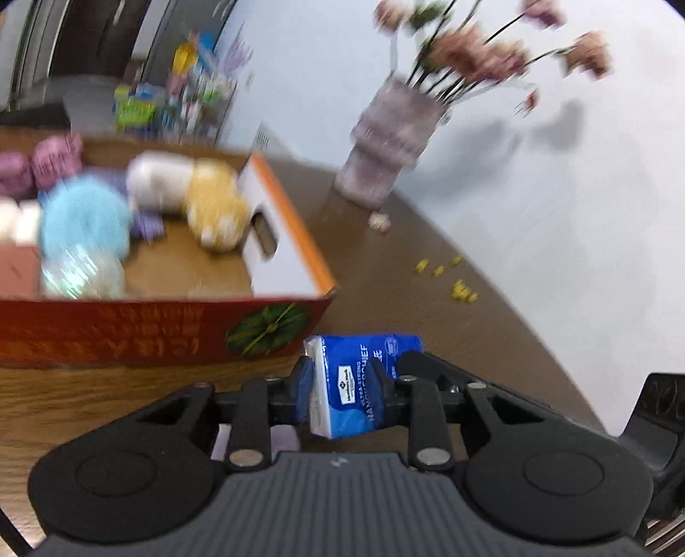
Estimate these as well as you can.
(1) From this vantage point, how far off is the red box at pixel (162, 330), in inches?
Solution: 6.2 inches
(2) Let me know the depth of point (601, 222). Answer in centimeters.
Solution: 42.6 centimeters
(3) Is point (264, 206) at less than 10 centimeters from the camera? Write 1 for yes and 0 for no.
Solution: 0
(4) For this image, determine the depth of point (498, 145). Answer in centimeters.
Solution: 56.9 centimeters
